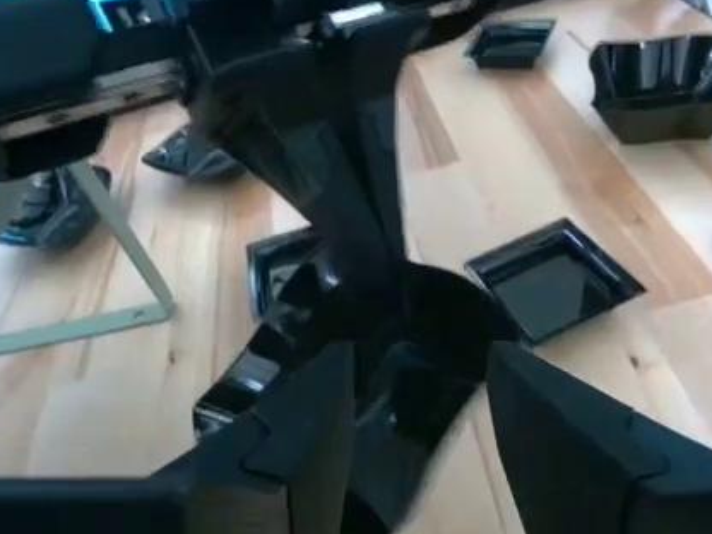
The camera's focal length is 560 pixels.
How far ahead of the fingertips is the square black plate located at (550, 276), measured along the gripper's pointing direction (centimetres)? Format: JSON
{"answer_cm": 16.5}
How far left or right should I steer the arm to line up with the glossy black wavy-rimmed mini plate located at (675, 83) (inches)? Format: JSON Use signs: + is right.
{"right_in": 7.1}
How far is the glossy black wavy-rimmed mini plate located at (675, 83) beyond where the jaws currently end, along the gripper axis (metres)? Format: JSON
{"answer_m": 0.275}
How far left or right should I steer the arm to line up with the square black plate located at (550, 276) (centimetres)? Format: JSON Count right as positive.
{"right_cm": 7.8}
